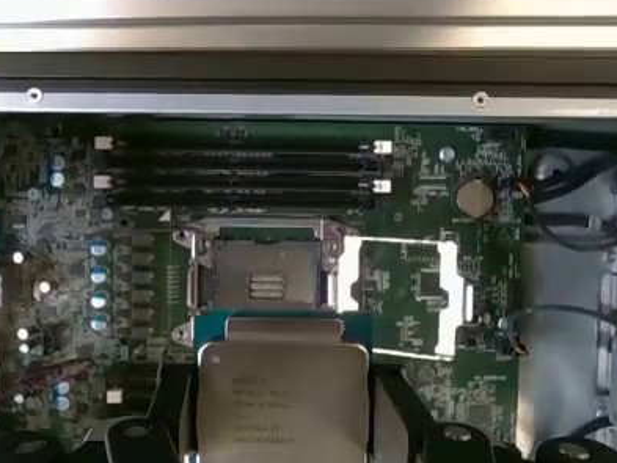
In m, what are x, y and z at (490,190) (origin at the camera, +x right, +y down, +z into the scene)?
(0.099, -0.023, 0.354)

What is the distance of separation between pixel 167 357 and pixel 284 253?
8.8 cm

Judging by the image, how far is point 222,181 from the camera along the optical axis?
1.109 ft

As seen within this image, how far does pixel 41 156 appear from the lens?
12.84 inches

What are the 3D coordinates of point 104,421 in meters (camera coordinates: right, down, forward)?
(-0.111, 0.103, 0.332)

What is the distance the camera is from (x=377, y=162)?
336mm

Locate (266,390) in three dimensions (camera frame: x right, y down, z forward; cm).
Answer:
(-1.1, 4.0, 15.8)

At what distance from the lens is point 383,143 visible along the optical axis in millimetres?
331

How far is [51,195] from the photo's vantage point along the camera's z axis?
32.9 cm

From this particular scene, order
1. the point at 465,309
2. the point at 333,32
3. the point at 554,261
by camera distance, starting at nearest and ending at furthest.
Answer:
the point at 465,309 → the point at 333,32 → the point at 554,261

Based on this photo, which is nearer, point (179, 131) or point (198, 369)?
point (198, 369)

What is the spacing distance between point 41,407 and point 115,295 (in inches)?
3.01

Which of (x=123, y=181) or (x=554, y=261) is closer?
(x=123, y=181)

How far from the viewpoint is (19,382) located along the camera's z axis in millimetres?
333

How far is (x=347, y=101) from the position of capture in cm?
19.3

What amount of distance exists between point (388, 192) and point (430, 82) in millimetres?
141

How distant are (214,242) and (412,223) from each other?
0.363 ft

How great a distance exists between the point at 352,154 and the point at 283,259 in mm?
69

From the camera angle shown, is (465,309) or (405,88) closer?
(405,88)

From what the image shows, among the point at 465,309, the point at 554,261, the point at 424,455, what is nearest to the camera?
the point at 424,455

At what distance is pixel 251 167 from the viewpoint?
33.9 cm

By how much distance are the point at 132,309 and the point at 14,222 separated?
3.22 inches

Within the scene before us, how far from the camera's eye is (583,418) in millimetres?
393
